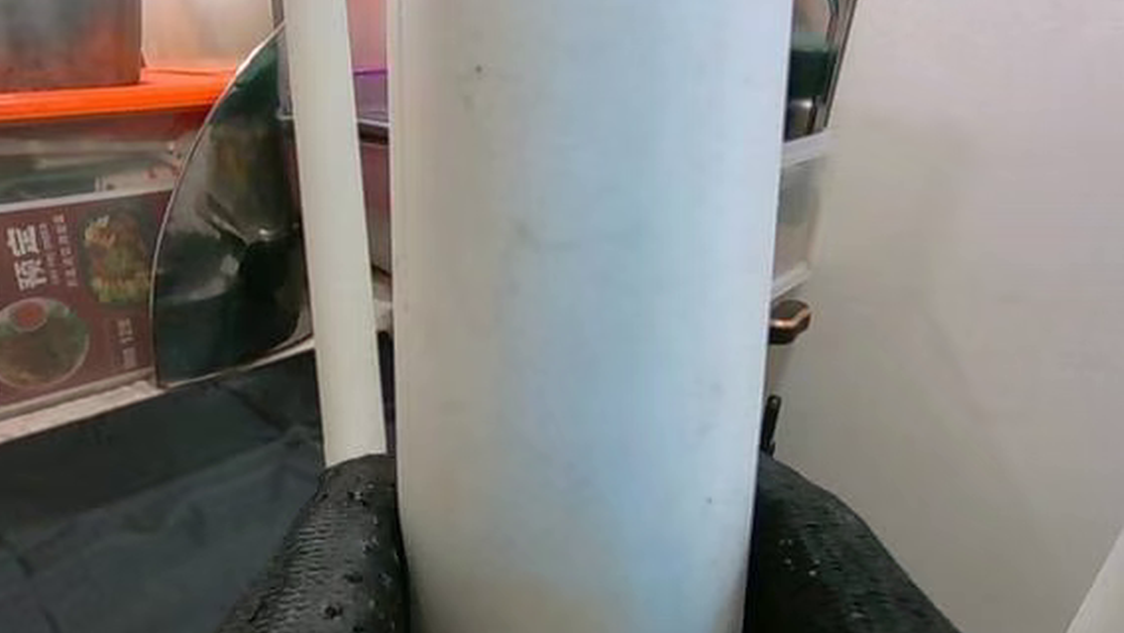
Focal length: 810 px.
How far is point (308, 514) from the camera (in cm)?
7.6
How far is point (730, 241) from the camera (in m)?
0.066
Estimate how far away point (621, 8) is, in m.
0.059
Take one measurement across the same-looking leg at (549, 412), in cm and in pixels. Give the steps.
Actual size ≈ 3.3 cm
Opposite edges: (397, 412), (760, 412)
Apparent size = 760 - 397 = 363 px
